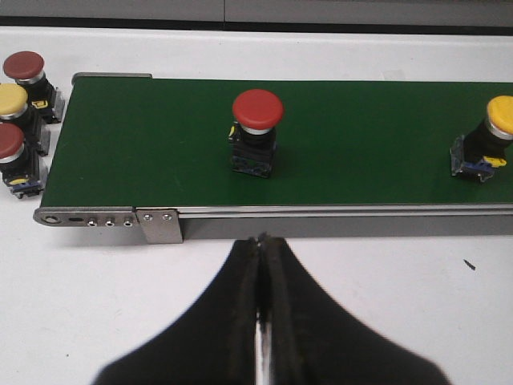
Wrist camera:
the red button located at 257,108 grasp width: 3.8 centimetres.
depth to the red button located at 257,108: 29.1 centimetres.
